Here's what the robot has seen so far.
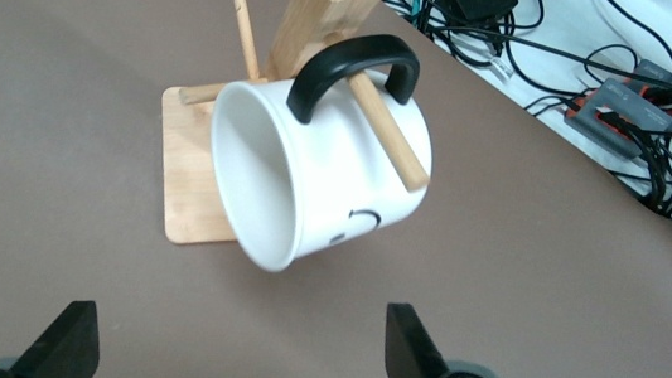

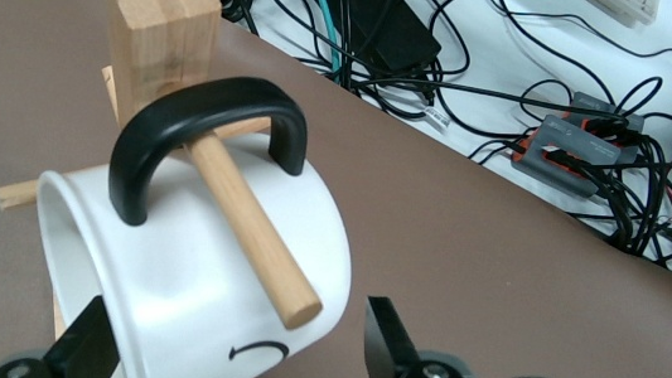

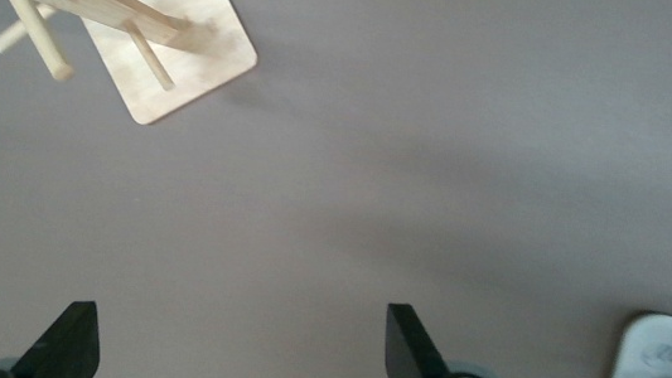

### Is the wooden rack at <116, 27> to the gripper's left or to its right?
left

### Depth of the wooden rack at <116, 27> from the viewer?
425mm

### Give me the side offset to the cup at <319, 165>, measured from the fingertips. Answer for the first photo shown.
31mm right

